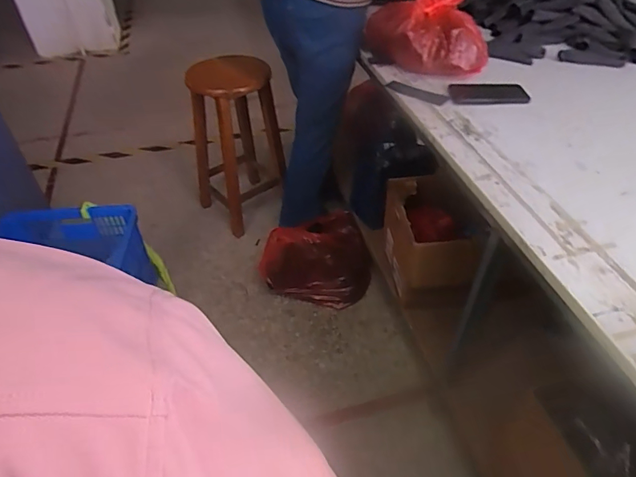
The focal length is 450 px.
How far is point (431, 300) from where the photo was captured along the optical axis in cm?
126.4

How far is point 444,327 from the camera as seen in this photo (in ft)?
4.665

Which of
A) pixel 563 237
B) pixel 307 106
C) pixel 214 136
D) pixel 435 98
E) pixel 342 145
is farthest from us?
pixel 214 136

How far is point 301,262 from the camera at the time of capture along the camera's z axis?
1547 millimetres

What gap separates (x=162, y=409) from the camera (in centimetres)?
15.0

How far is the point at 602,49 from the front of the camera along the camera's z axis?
1199 mm

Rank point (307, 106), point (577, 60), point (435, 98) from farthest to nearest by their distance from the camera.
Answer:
point (307, 106) → point (577, 60) → point (435, 98)

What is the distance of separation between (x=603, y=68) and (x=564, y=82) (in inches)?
5.69

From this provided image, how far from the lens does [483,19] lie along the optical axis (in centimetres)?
139.3

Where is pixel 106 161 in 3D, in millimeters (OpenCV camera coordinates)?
(-1166, -423, 2500)

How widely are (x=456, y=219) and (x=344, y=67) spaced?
0.548 metres

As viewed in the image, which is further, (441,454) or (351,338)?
(351,338)

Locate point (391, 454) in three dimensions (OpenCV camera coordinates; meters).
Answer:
(0.186, 0.551, 1.159)

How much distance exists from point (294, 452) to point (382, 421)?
3.523 feet

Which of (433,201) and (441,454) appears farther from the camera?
(433,201)

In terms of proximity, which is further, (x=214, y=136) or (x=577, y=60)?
(x=214, y=136)

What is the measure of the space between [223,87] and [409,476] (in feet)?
4.177

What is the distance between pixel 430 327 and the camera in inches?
57.03

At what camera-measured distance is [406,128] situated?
1607 mm

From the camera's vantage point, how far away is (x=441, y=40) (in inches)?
41.37

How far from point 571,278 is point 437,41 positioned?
2.206 feet

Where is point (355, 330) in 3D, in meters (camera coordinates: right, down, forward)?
(0.127, 0.313, 1.552)

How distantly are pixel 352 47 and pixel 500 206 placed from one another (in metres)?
0.749
